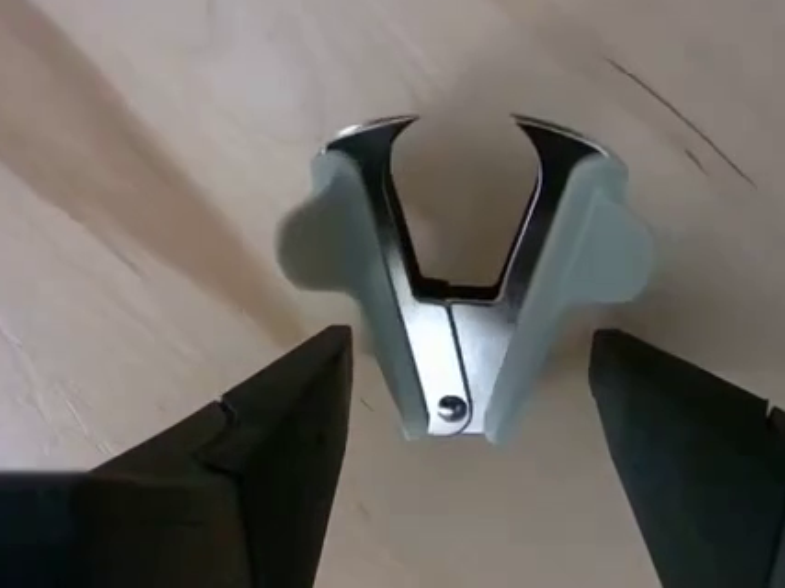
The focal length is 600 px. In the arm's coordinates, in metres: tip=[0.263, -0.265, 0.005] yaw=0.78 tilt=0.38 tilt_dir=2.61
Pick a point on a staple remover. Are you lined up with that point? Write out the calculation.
Staple remover: at (440, 353)
Where the gripper would land: (478, 366)
Offset right in the image ≈ -0.006 m
Offset up in the image ≈ 0.004 m
Image right, in the arm's axes = (cos(yaw), sin(yaw)) = (cos(0.78), sin(0.78)) = (0.711, 0.703)
Image up, in the arm's axes = (-sin(yaw), cos(yaw)) = (-0.703, 0.711)
Move = offset right * image right + offset up * image up = -0.006 * (0.711, 0.703) + 0.004 * (-0.703, 0.711) = (-0.007, -0.001) m
Target = tip + move = (0.263, -0.265) + (-0.007, -0.001) = (0.256, -0.266) m
Length of the move = sqrt((-0.007)^2 + (-0.001)^2) = 0.007 m
Lined up (within 0.02 m)? 0.007 < 0.02, so yes
